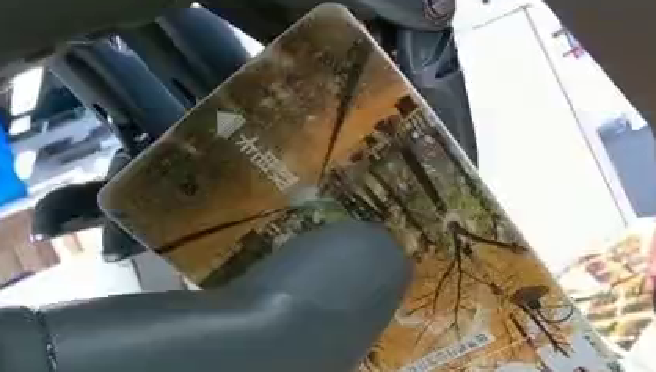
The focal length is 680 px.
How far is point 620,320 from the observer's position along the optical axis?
46.4 cm

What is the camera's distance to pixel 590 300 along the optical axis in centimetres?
51.9

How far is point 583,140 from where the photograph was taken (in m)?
0.642

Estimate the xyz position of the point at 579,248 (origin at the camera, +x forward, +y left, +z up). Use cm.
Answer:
(63.3, -24.4, -6.1)

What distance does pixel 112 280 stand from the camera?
5.932 feet

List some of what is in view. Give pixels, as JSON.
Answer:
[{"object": "card", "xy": [454, 288]}]

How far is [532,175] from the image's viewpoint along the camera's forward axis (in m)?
0.621

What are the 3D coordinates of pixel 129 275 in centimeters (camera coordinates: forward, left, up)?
(182.5, 51.3, -23.2)

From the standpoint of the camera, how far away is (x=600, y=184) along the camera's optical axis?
0.644 meters

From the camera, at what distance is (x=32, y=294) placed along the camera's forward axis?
5.719 feet

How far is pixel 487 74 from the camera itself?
61.7cm
